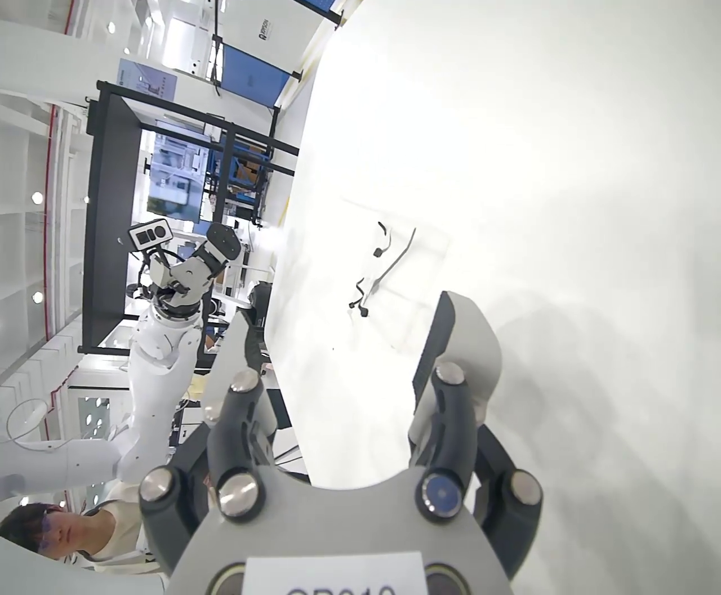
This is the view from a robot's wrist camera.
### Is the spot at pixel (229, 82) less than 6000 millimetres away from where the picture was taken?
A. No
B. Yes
B.

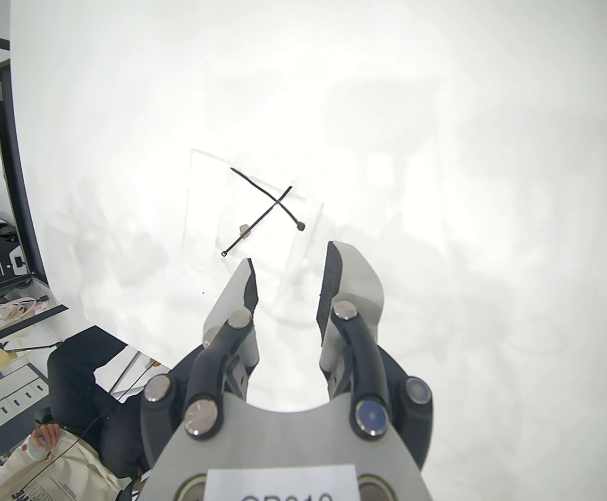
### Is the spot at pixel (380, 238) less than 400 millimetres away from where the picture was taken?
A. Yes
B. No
A.

